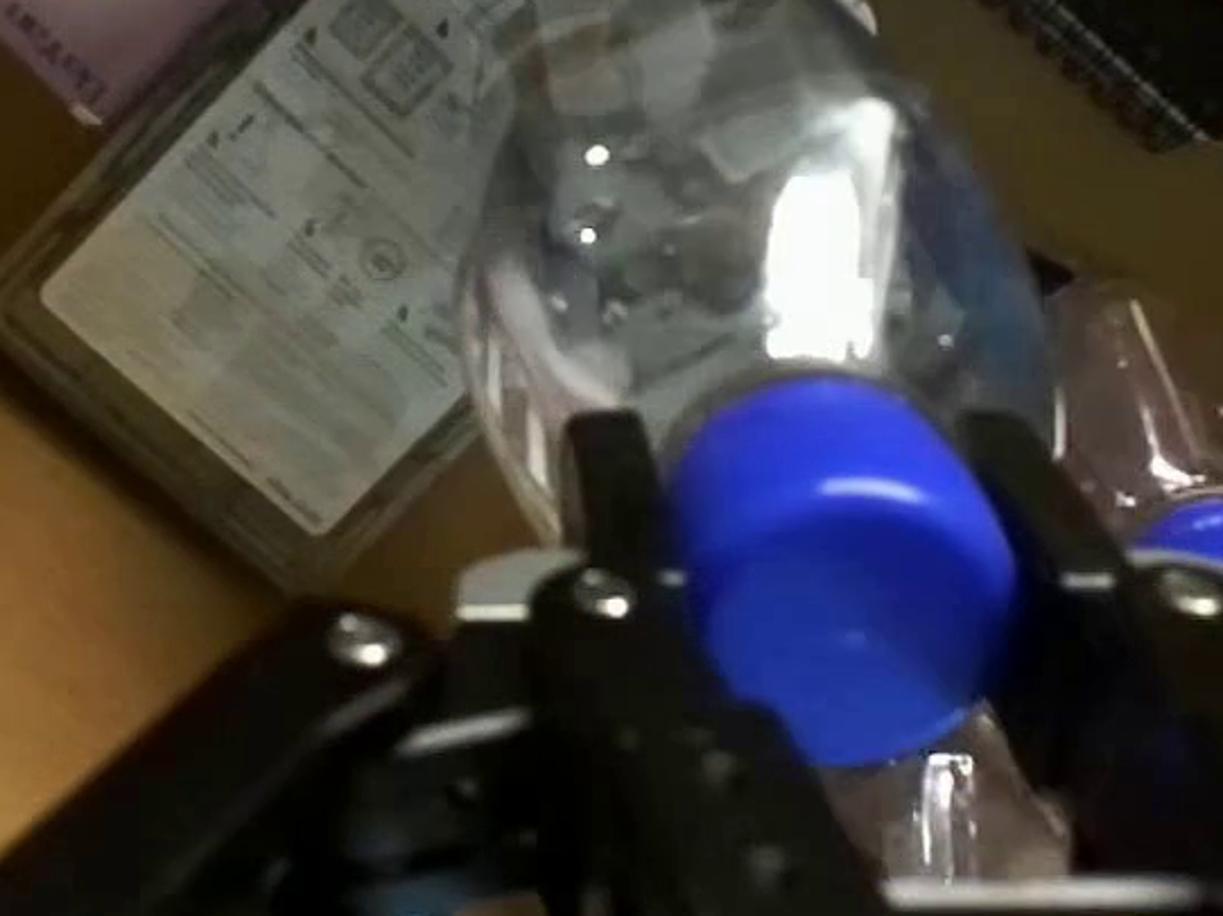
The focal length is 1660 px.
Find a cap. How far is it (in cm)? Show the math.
Pixel: (848, 557)
Edge pixels: (741, 399), (942, 734)
Apparent span = sqrt((942 - 741)^2 + (734 - 399)^2) = 391 px
Actual span ≈ 3.5 cm
Depth = focal length * actual span / apparent span = 1660 * 3.5 / 391 = 14.9 cm
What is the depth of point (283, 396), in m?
0.356
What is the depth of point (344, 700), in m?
0.113
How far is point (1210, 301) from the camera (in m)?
0.379
